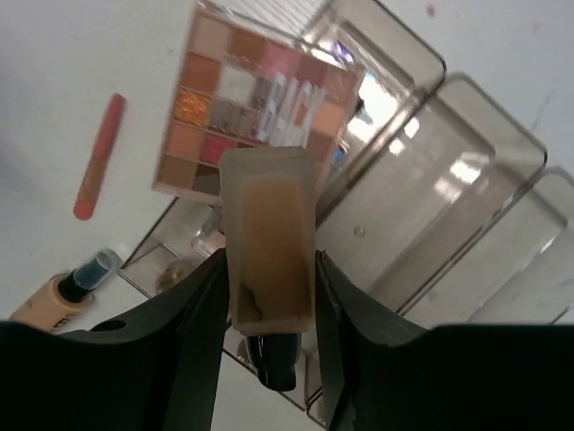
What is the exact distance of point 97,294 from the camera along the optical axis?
31.7cm

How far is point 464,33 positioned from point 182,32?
0.200 m

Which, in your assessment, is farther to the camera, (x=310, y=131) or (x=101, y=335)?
(x=310, y=131)

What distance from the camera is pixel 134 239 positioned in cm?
30.4

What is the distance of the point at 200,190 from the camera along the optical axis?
0.224 metres

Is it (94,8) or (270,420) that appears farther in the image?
(270,420)

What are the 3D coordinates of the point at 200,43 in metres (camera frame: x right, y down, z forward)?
(-0.046, -0.090, 0.194)

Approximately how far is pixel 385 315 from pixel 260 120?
15.6 centimetres

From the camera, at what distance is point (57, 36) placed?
0.273 meters

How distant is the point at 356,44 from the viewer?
0.847 ft

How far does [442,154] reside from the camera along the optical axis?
0.898ft

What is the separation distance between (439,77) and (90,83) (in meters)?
0.259

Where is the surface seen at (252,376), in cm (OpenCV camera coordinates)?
(-3.1, 14.2, 32.4)

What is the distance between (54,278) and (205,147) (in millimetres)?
184

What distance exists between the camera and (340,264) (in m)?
0.298

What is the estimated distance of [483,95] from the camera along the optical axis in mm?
263

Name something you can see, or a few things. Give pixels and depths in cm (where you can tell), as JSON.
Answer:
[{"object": "beige foundation bottle", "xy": [268, 223], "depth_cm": 13.0}, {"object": "clear organizer", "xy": [478, 174]}]

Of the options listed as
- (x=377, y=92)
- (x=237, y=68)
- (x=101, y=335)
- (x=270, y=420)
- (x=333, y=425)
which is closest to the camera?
(x=101, y=335)
